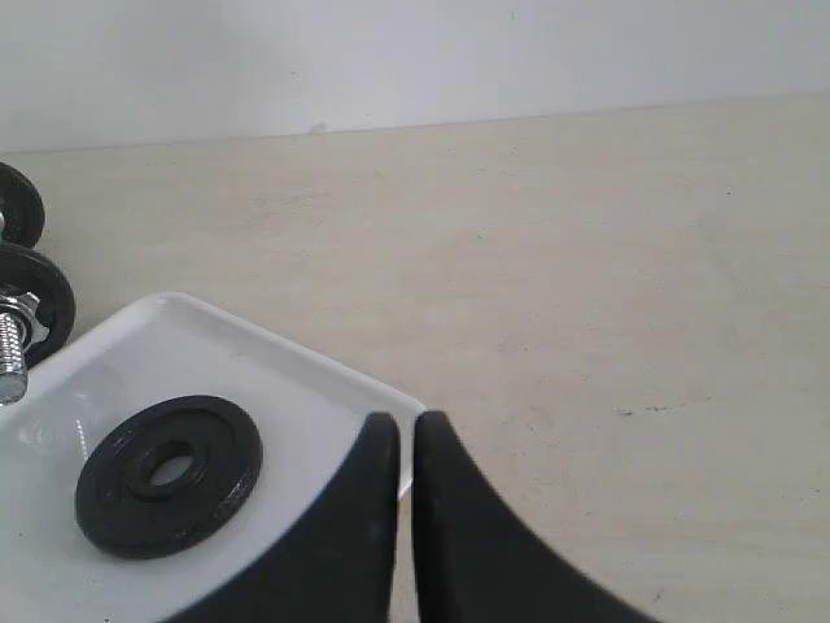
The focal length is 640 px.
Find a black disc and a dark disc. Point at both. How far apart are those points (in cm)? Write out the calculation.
Black disc: pixel (134, 515), depth ≈ 30.7 cm
Dark disc: pixel (27, 271), depth ≈ 40.3 cm
Gap in the image plane ≈ 16.0 cm
Depth gap = 40.3 − 30.7 = 9.6 cm
Straight-line distance = √(gap in the image plane² + depth gap²) = √(16.0² + 9.6²) = 18.7 cm
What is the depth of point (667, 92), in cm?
62.3
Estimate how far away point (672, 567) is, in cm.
26.6
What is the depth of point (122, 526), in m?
0.30
